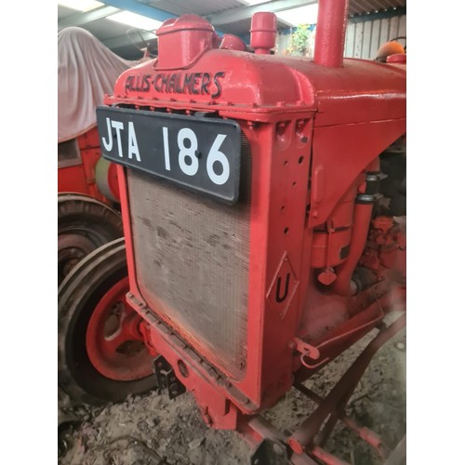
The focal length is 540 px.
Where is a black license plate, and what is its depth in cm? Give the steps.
Position in the image: (175, 148)
Opposite edges: (97, 124), (240, 166)
Size in the image = sqrt((240 - 97)^2 + (166 - 124)^2) = 149 px
Physical size ≈ 42.0 cm
Depth = focal length * physical size / size in the image = 540 * 42.0 / 149 = 152.2 cm
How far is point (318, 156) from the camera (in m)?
1.482
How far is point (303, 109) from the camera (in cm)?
140.3
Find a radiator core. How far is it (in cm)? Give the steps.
Position in the image: (195, 262)
Opposite edges: (171, 184), (232, 376)
Size in the image = sqrt((232 - 171)^2 + (376 - 184)^2) = 201 px
Physical size ≈ 65.6 cm
Depth = focal length * physical size / size in the image = 540 * 65.6 / 201 = 176.2 cm
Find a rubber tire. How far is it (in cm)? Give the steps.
Position in the image: (76, 325)
Opposite edges: (91, 404), (93, 251)
Size in the image = sqrt((93 - 91)^2 + (404 - 251)^2) = 153 px
Physical size ≈ 64.4 cm
Depth = focal length * physical size / size in the image = 540 * 64.4 / 153 = 227.3 cm
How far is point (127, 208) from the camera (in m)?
2.003
